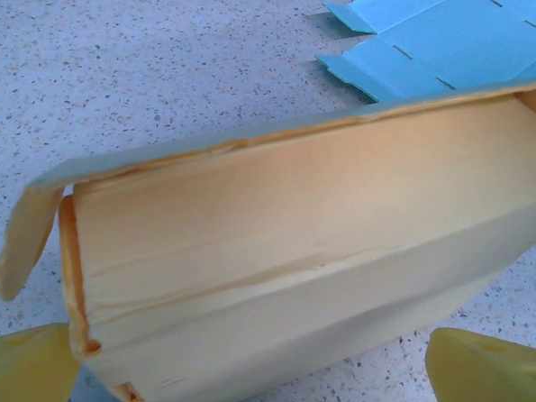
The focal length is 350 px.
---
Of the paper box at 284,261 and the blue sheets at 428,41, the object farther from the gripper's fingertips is the blue sheets.
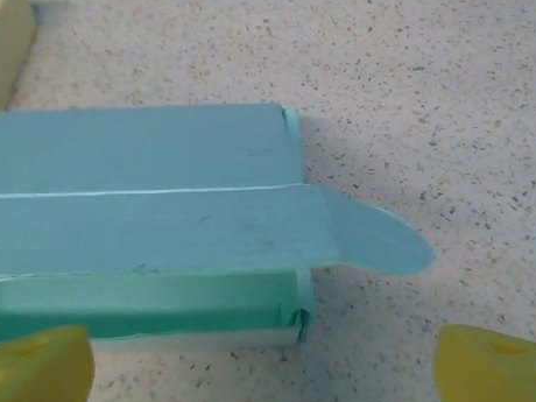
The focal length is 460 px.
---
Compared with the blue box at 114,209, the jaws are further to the right in the image.
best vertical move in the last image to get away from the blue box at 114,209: down
